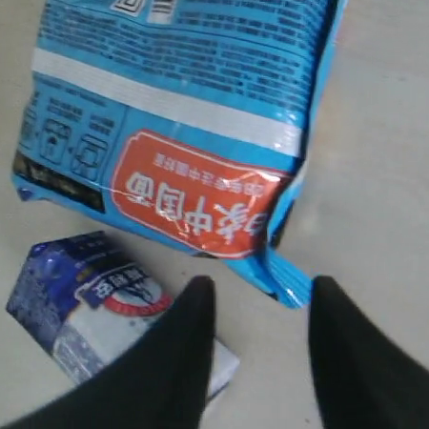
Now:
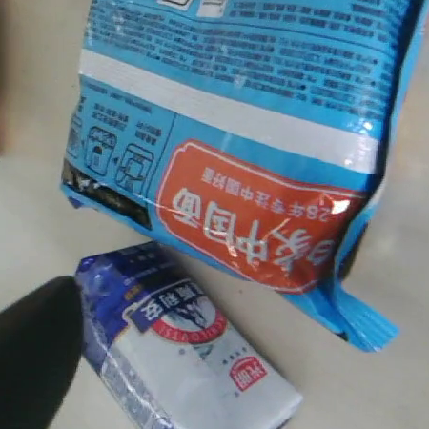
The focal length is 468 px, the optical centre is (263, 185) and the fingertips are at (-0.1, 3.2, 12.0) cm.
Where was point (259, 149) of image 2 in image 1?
[204, 136]
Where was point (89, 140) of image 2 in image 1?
[43, 132]
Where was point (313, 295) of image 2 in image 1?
[250, 260]
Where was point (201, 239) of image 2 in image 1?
[153, 217]
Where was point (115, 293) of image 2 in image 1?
[67, 275]
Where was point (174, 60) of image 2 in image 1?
[126, 60]
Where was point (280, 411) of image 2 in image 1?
[221, 372]
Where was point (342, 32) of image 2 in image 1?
[271, 40]
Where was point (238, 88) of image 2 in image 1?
[185, 84]
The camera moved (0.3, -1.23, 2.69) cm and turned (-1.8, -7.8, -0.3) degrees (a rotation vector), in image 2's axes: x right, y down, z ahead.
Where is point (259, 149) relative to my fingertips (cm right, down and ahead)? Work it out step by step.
Match in image 1: (204, 136)
Lens distortion: small
With the camera's turn undone = (204, 136) rotated by (1.8, 7.8, 0.3) degrees = (268, 121)
Parallax in y = 121 − 149 = -28 px
Pixels from centre = 121 − 185 = -64 px
Depth = (focal length × move down − pixels from centre × move ahead) ÷ parallax = (468 × (-1.23) − (-64) × 2.69) ÷ (-28) = (-575.64 − (-172.16)) ÷ (-28) = -403.48 ÷ (-28) = 14.4 cm
Right of the camera = (x − centre x) × depth ÷ focal length = (259 − 263) × 14.4 ÷ 468 = -0.1 cm
Down from the camera = (y − centre y) × depth ÷ focal length = (149 − 185) × 14.4 ÷ 468 = -1.1 cm
From the fingertips = (right, down, depth) − fingertips = (-0.1, -1.1, 14.4) − (-0.1, 3.2, 12.0) = (0.0, -4.3, 2.4) cm
If I closed now, would that point be between the fingertips? no
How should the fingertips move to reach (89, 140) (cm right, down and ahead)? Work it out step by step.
Match in image 1: (43, 132)
Lens distortion: small
With the camera's turn undone = (43, 132) rotated by (1.8, 7.8, 0.3) degrees = (116, 119)
Parallax in x = 116 − 89 = 27 px
Pixels from centre = 116 − 263 = -147 px
Depth = (focal length × move right − pixels from centre × move ahead) ÷ parallax = (468 × 0.3 − (-147) × 2.69) ÷ 27 = (140.4 − (-395.43)) ÷ 27 = 535.83 ÷ 27 = 19.8 cm
Right of the camera = (x − centre x) × depth ÷ focal length = (89 − 263) × 19.8 ÷ 468 = -7.4 cm
Down from the camera = (y − centre y) × depth ÷ focal length = (140 − 185) × 19.8 ÷ 468 = -1.9 cm
From the fingertips = (right, down, depth) − fingertips = (-7.4, -1.9, 19.8) − (-0.1, 3.2, 12.0) = (-7.3, -5.1, 7.8) cm
If I closed now, would that point be between the fingertips? no
